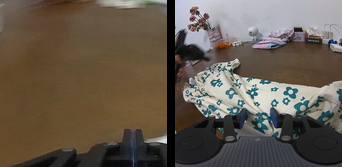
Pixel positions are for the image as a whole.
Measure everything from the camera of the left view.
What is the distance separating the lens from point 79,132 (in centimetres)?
23.0

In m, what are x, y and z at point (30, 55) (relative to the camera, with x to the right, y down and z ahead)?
(-0.095, -0.048, 0.349)

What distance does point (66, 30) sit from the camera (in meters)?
0.408

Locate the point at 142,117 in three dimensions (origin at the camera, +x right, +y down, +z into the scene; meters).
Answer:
(0.071, 0.042, 0.242)

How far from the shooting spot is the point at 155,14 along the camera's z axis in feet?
1.527

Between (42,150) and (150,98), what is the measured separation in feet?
0.503

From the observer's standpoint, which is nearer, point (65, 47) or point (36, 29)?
point (65, 47)

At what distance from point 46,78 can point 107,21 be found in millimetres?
215

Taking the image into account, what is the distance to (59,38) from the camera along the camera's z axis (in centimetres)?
38.7

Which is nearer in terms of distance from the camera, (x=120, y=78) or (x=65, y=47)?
(x=120, y=78)

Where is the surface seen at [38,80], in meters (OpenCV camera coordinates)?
(-0.068, -0.005, 0.301)

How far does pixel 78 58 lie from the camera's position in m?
0.335

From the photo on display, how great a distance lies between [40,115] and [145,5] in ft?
1.373

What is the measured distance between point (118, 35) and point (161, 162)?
0.331 metres

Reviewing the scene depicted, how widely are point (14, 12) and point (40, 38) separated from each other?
0.597 feet

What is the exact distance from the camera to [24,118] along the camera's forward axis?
24.9 cm

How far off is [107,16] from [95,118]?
29.0cm

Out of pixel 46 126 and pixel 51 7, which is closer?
pixel 46 126

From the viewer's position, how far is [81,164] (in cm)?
8.3

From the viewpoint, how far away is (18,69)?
32.1 centimetres

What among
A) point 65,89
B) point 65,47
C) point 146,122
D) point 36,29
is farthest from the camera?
point 36,29

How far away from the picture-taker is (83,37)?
0.387 meters

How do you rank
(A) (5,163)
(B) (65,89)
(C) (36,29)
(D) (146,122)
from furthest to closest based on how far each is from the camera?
1. (C) (36,29)
2. (B) (65,89)
3. (D) (146,122)
4. (A) (5,163)
